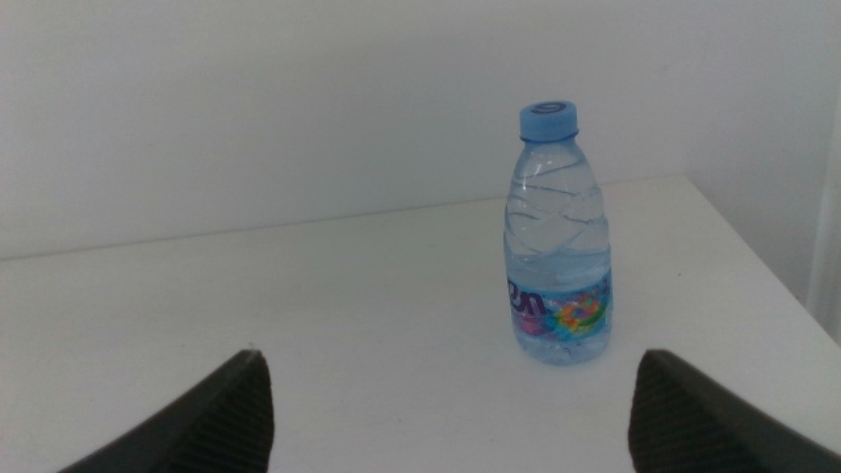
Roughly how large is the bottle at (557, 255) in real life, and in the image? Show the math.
Physical size ≈ 16.0 cm
Edge pixels: (545, 103), (566, 364)
Size in the image = sqrt((566 - 545)^2 + (364 - 103)^2) = 262 px
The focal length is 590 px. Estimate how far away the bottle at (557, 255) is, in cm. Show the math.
Distance = focal length * physical size / size in the image = 590 * 16.0 / 262 = 36.0 cm
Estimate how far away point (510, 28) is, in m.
0.545
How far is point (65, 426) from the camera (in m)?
0.394
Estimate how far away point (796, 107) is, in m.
0.561
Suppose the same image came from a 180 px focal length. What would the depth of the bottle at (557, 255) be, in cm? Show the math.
Distance = focal length * physical size / size in the image = 180 * 16.0 / 262 = 11.0 cm
